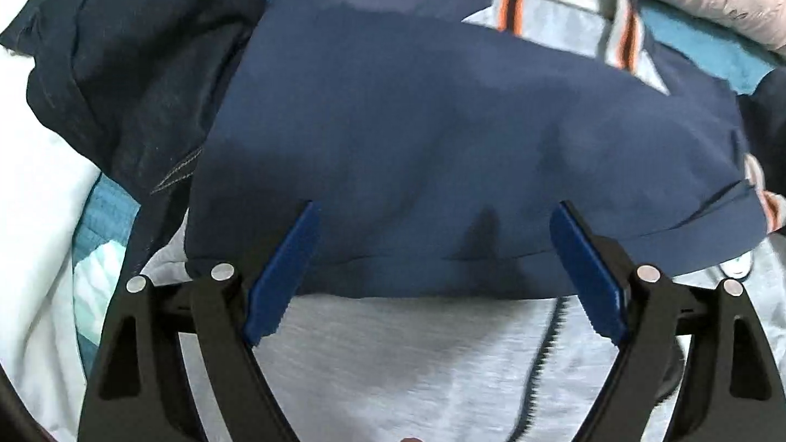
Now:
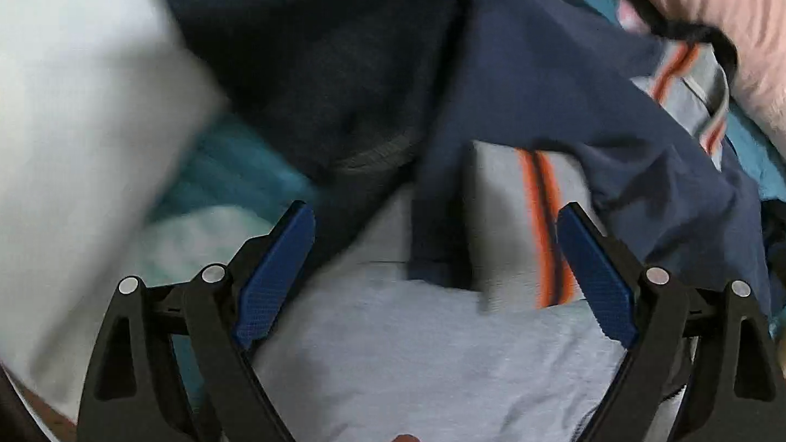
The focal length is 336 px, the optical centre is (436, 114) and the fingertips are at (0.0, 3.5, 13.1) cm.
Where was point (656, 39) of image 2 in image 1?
out of view
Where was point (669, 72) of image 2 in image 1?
out of view
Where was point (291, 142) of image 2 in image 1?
[130, 180]
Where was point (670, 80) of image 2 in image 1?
[522, 2]
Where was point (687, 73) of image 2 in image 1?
out of view
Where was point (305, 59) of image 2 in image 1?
[132, 115]
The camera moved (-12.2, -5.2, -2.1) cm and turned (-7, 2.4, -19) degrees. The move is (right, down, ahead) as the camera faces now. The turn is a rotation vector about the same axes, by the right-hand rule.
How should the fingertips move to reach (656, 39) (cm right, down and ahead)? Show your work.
Match in image 1: out of view, so can't triangulate
Depth ≈ 23.0 cm
Right of the camera ≈ 18.3 cm
Down from the camera ≈ -6.2 cm
Offset = (right, down, depth) − fingertips = (18.3, -6.2, 23.0) − (0.0, 3.5, 13.1) = (18.3, -9.7, 9.9) cm
If I closed now, would that point be between the fingertips? no
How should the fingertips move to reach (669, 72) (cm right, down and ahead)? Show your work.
Match in image 1: out of view, so can't triangulate
Depth ≈ 22.8 cm
Right of the camera ≈ 19.4 cm
Down from the camera ≈ -3.5 cm
Offset = (right, down, depth) − fingertips = (19.4, -3.5, 22.8) − (0.0, 3.5, 13.1) = (19.4, -7.0, 9.7) cm
If I closed now, would that point be between the fingertips? no
